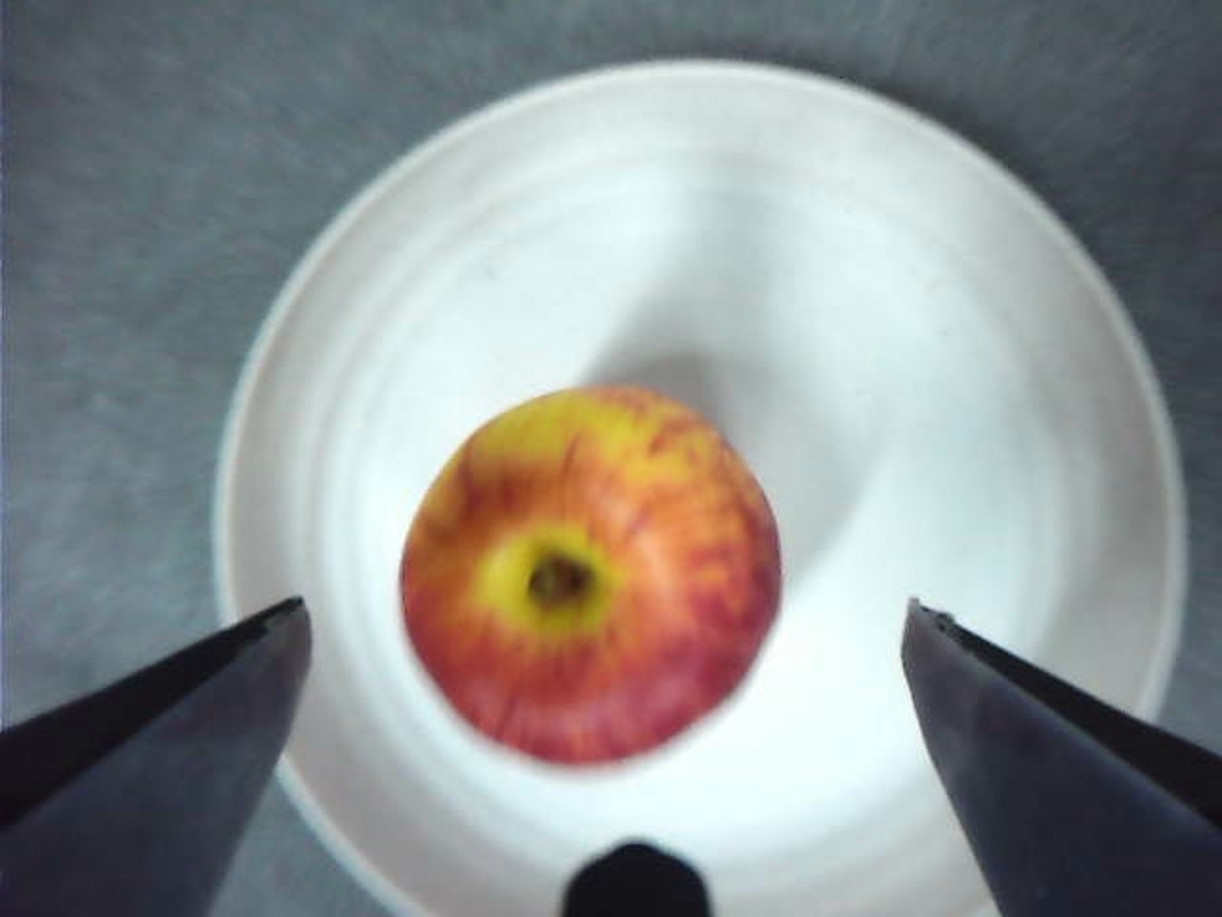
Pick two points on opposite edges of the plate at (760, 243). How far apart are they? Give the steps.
Physical span ≈ 20.5 cm
Edge pixels: (218, 489), (1180, 489)
Span in the image = 1180 − 218 = 962 px
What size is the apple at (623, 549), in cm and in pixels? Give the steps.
Physical span ≈ 6.6 cm
Edge pixels: (432, 678), (746, 468)
Span in the image = √((746 − 432)² + (678 − 468)²) = 378 px
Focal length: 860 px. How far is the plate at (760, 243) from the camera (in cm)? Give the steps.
Distance = focal length × physical span / span in the image = 860 × 20.5 / 962 = 18.3 cm
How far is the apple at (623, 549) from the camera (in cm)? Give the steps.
Distance = focal length × physical span / span in the image = 860 × 6.6 / 378 = 15.0 cm
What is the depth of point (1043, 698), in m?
0.102
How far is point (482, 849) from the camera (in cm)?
20.4
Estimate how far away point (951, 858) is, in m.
0.191
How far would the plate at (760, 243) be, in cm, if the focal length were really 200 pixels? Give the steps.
Distance = focal length × physical span / span in the image = 200 × 20.5 / 962 = 4.3 cm
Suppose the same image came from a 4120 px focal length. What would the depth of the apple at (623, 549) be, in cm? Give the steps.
Distance = focal length × physical span / span in the image = 4120 × 6.6 / 378 = 71.9 cm
